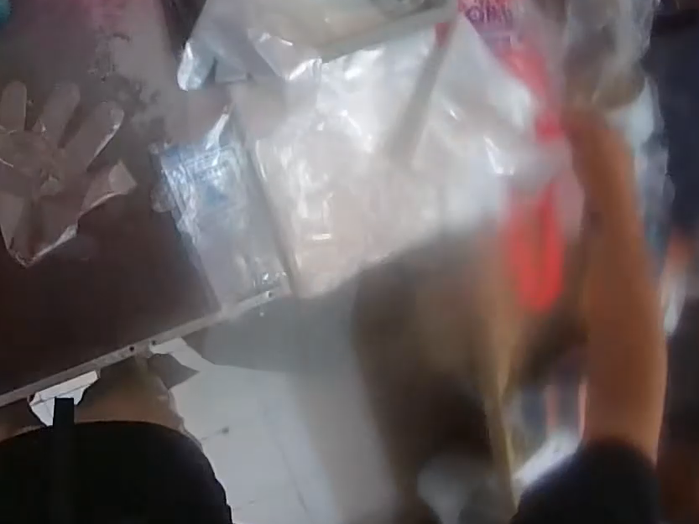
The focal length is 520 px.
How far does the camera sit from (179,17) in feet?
1.790

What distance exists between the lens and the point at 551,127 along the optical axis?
0.785m

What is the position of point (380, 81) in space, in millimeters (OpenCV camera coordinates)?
(46, -237, 660)

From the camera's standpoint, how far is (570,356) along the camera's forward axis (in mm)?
885

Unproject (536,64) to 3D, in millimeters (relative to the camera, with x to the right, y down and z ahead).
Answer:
(308, -306, 748)

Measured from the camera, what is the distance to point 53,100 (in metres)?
0.515

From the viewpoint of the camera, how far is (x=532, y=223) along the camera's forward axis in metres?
0.793

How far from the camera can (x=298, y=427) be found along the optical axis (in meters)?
1.500

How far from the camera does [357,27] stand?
57.8 centimetres

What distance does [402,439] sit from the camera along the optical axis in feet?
5.743

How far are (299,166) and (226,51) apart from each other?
16.1cm

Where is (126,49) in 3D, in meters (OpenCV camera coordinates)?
(-0.260, -0.254, 0.538)

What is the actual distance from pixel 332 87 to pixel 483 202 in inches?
10.96

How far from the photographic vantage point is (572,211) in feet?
2.732
